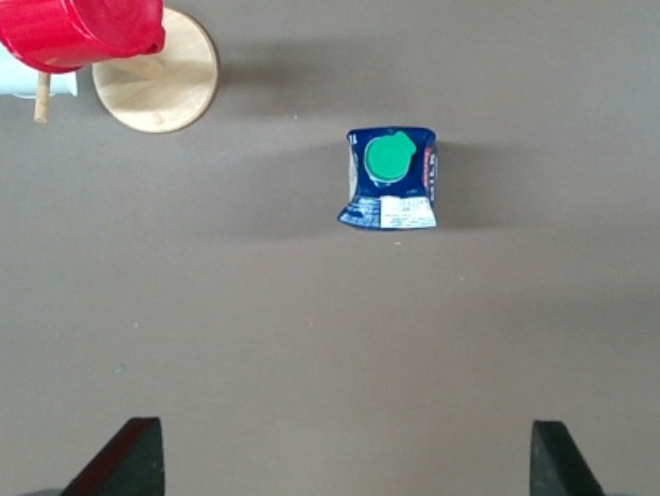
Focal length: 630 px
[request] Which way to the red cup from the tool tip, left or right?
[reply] Left, that's it.
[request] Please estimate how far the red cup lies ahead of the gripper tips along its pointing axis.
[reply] Roughly 18.7 cm.
